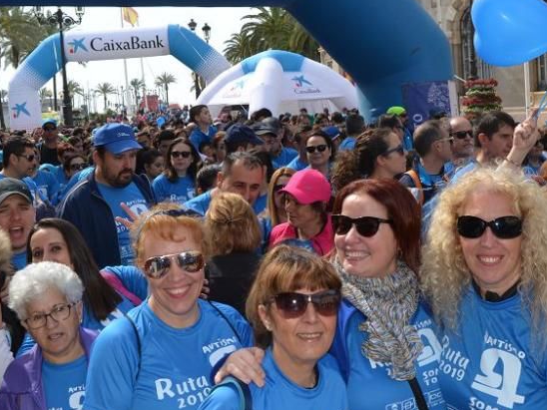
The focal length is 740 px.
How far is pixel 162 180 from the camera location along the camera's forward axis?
7249 millimetres

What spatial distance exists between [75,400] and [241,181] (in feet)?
8.23

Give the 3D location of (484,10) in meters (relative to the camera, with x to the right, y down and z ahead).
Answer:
(1.49, -1.37, 5.16)

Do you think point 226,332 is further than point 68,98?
No

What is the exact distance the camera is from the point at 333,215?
275 centimetres

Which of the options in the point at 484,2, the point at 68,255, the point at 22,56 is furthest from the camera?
the point at 22,56

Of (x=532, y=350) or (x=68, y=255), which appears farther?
(x=68, y=255)

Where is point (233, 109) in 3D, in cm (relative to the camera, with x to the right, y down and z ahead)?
(-114, -272, 2092)

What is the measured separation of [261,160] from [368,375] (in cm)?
323

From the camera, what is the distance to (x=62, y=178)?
9.38 m

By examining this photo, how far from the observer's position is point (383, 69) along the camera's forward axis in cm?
1264

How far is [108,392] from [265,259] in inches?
26.4

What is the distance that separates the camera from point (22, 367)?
2.96 metres

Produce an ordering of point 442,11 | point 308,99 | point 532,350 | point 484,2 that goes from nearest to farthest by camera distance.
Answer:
point 532,350, point 484,2, point 308,99, point 442,11

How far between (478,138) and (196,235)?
331cm

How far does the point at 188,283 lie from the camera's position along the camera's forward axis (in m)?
2.69

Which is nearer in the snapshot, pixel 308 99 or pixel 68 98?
pixel 308 99

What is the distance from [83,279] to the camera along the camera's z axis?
3489 mm

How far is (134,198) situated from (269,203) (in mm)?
1546

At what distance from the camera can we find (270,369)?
2223 mm

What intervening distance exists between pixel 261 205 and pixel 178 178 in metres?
1.75

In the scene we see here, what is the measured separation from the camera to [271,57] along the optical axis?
799 inches

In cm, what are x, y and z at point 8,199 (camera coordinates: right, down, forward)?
(-168, -4, 473)
